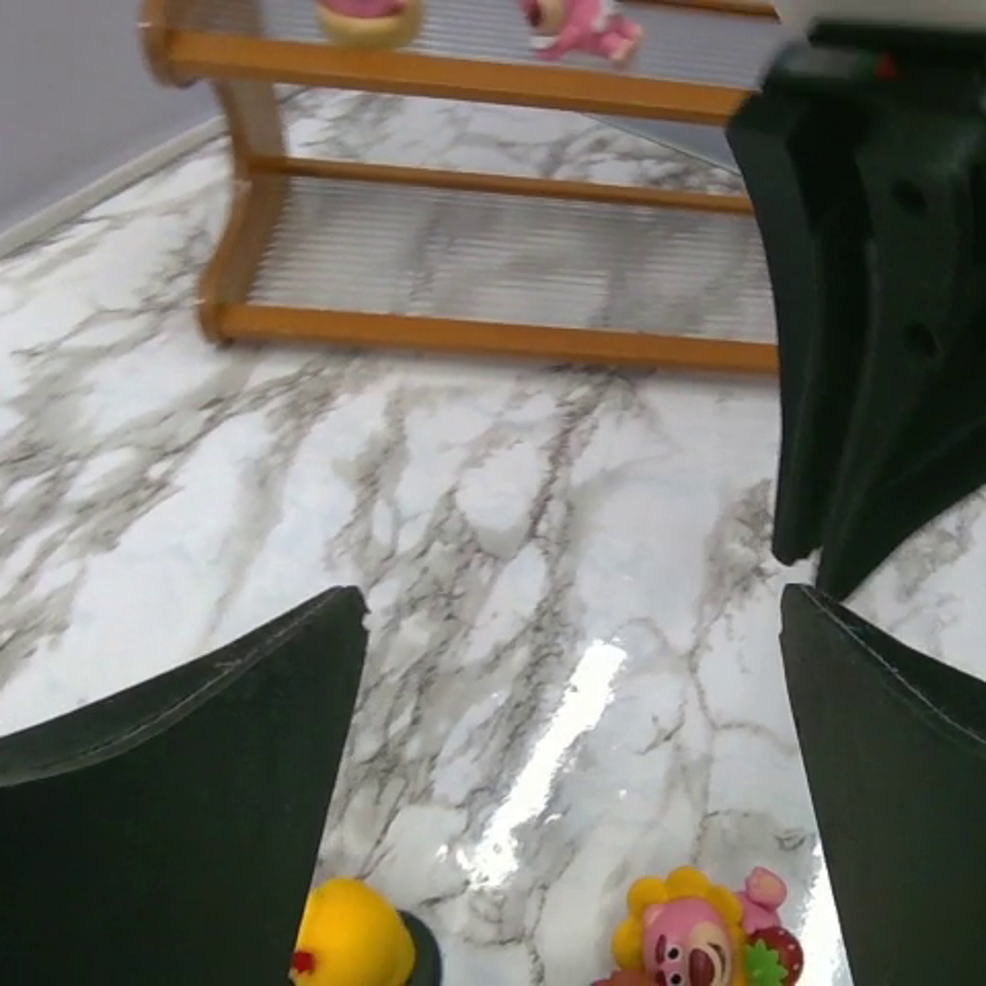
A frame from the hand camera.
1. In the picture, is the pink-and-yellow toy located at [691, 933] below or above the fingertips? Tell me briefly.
In the picture, the pink-and-yellow toy located at [691, 933] is below the fingertips.
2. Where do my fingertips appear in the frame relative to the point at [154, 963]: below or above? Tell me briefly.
The fingertips appear above the point at [154, 963] in the frame.
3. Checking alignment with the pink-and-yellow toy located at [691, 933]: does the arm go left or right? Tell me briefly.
Going by the photo, right.
